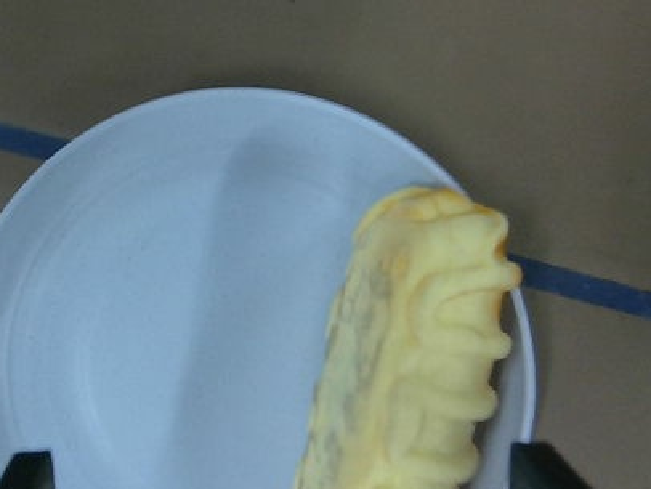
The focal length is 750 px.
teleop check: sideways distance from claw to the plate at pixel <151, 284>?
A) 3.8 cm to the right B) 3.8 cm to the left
B

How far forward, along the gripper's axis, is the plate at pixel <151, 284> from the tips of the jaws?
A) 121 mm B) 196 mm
A

